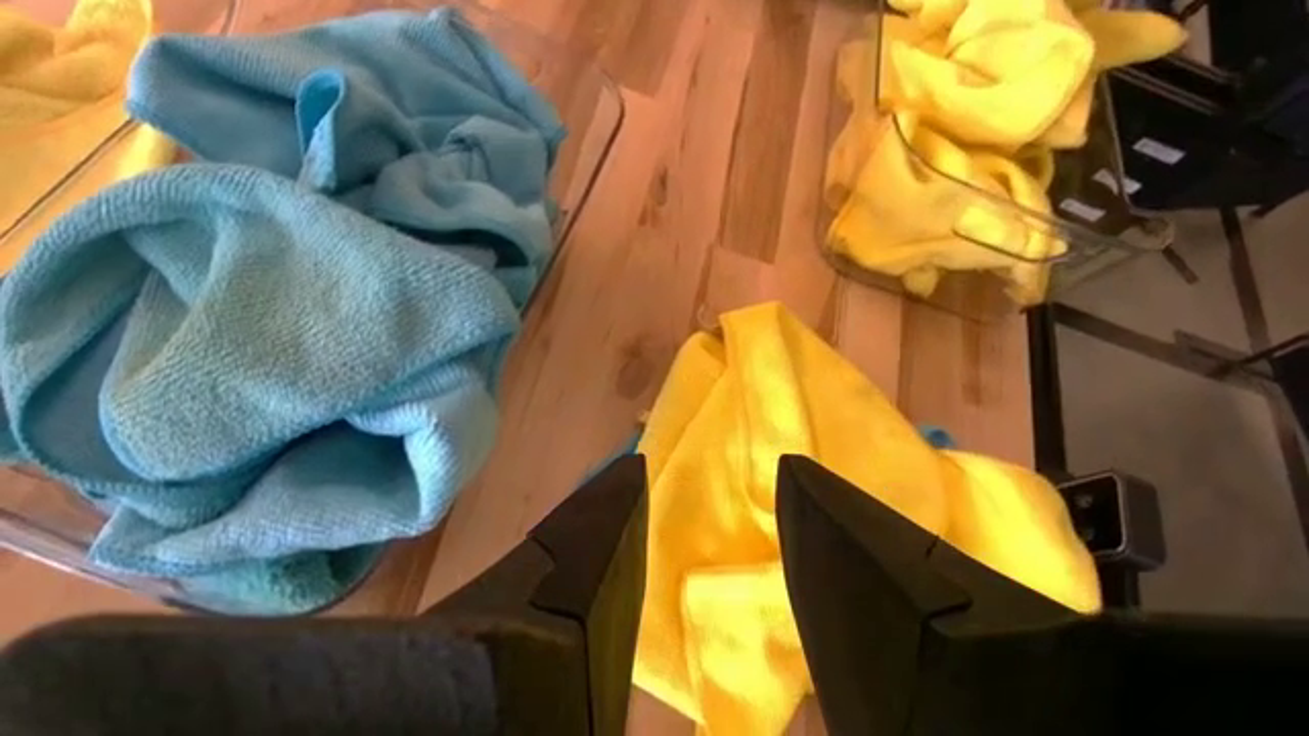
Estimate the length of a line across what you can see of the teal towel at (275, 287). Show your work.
Actual span ~ 13.0 cm
Edges: (113, 188), (493, 421)
Apparent span = sqrt((493 - 113)**2 + (421 - 188)**2) = 446 px
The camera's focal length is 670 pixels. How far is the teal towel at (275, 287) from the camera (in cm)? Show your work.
Depth = focal length * actual span / apparent span = 670 * 13.0 / 446 = 19.5 cm
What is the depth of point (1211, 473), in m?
1.577
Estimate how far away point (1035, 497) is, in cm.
32.5
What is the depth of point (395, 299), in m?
0.196
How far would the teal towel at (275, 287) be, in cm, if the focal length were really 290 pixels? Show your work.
Depth = focal length * actual span / apparent span = 290 * 13.0 / 446 = 8.5 cm
